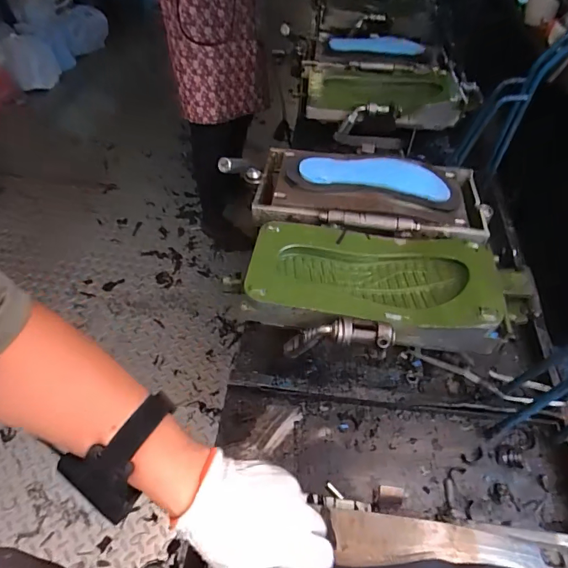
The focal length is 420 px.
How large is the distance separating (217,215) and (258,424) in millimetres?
1338

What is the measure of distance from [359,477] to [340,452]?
0.040 m

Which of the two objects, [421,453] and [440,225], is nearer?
[421,453]

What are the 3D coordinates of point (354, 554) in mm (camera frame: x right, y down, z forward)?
(64, 245, 379)

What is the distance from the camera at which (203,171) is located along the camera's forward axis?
6.367ft

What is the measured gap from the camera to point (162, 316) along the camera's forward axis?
1.555 m

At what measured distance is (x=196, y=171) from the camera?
197.7 centimetres

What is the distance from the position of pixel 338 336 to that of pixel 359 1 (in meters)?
1.279

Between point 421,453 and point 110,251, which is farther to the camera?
point 110,251

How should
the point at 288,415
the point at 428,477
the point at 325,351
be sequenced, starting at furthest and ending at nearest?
the point at 325,351 → the point at 288,415 → the point at 428,477

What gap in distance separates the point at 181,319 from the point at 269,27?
1014 mm

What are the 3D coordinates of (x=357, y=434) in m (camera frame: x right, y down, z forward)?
(0.108, 0.220, 0.609)

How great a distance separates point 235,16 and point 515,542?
136.0 centimetres

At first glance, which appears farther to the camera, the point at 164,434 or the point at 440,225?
the point at 440,225

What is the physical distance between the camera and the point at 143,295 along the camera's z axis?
1619 millimetres

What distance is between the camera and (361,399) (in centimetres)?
61.6

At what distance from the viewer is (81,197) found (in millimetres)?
1923

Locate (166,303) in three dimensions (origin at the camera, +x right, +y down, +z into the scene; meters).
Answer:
(-0.442, 0.073, 1.592)

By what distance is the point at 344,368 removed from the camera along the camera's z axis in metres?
0.671

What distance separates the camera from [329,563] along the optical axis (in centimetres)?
33.9

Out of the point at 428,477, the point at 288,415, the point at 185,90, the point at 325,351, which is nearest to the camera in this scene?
the point at 428,477

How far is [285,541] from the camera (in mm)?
329

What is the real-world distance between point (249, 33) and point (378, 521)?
134.1cm
